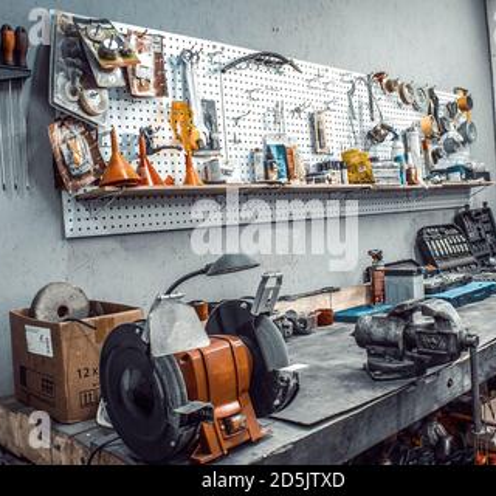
How much distance separates the camera from the cardboard box @ x=62, y=361, in meters? Digits only.
=> 1.67
narrower than 0.6 m, the cardboard box @ x=62, y=361? (Y/N)
=> Y
Give me the width of the bench grinder, please. Use meters. Digits only.
=> 0.34
